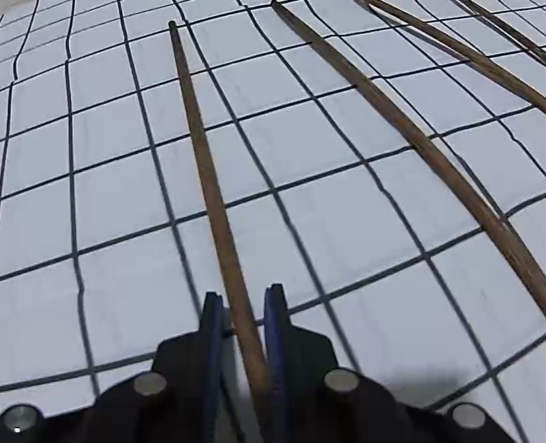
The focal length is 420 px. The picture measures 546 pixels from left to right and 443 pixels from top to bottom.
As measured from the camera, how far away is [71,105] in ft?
0.66

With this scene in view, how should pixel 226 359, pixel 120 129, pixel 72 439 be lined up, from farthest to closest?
pixel 120 129, pixel 226 359, pixel 72 439

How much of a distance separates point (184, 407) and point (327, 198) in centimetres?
10.1

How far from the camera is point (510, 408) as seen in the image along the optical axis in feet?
0.35

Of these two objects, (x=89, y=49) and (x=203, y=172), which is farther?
(x=89, y=49)

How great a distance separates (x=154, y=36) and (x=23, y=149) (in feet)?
0.36

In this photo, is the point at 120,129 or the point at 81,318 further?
the point at 120,129

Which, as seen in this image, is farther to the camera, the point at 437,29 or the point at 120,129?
the point at 437,29

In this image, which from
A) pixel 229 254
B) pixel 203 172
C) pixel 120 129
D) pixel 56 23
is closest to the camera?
pixel 229 254

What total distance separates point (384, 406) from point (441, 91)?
171mm

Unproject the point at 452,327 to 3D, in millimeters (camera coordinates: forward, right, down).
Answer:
(125, 60, 35)

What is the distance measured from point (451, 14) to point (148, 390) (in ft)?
0.94

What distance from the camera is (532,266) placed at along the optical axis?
132 mm

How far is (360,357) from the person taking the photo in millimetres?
122

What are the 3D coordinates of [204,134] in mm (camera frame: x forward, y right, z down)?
(182, -30, -39)

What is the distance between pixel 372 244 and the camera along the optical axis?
14.5 centimetres

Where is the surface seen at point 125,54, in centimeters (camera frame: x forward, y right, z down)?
(22.6, -8.8, -10.1)

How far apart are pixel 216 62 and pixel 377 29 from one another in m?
0.10

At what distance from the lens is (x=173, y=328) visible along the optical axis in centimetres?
13.0

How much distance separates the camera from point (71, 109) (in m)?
0.20

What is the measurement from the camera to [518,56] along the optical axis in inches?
8.44

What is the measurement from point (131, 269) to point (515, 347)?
0.451ft

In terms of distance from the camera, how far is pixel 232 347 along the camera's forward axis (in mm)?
125
